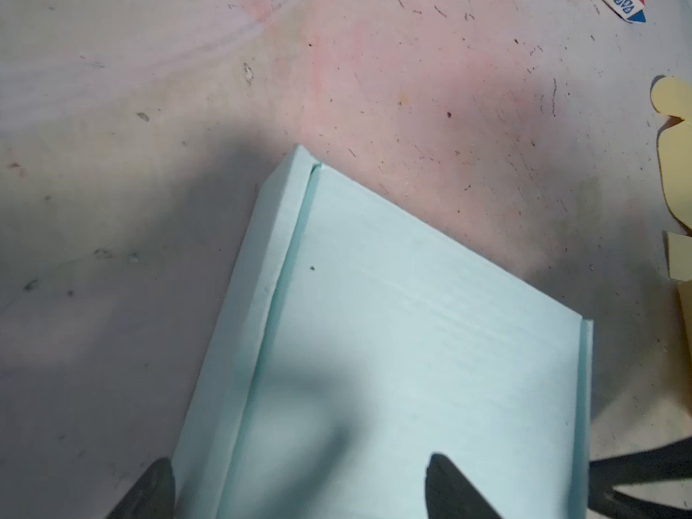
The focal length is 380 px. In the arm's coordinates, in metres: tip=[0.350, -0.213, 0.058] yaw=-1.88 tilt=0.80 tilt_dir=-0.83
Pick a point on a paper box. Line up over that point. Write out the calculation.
Paper box: pixel (386, 352)
Where the gripper would land: (280, 466)
Gap right in the picture ≈ 0.035 m
Gap up in the picture ≈ 0.026 m
Picture right, in the arm's axes = (cos(yaw), sin(yaw)) = (cos(-1.88), sin(-1.88)) = (-0.304, -0.953)
Picture up, in the arm's axes = (-sin(yaw), cos(yaw)) = (0.953, -0.304)
Move = gap right × picture right + gap up × picture up = 0.035 × (-0.304, -0.953) + 0.026 × (0.953, -0.304) = (0.014, -0.041) m
Goal = tip + move = (0.350, -0.213) + (0.014, -0.041) = (0.364, -0.254) m
Length of the move = √(0.014² + (-0.041)²) = 0.043 m
Lined up before moving (within 0.02 m)? 0.043 ≥ 0.02, so no
